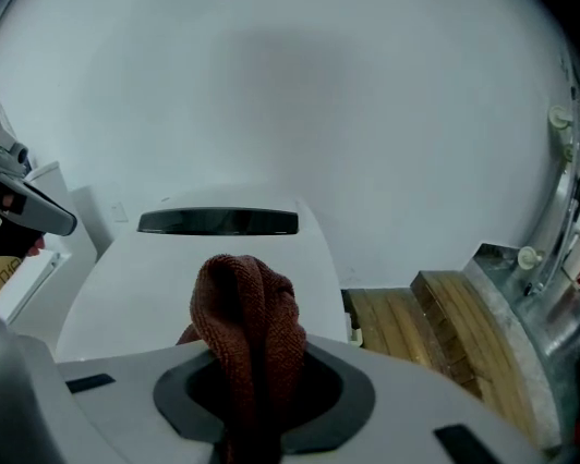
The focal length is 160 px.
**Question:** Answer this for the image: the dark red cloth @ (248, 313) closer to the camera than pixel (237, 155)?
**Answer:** Yep

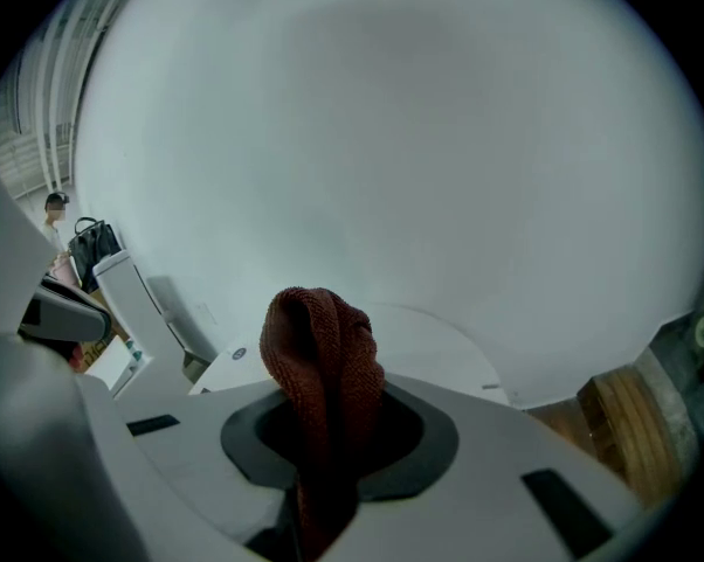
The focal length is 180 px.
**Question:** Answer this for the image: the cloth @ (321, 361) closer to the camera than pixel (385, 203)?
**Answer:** Yep

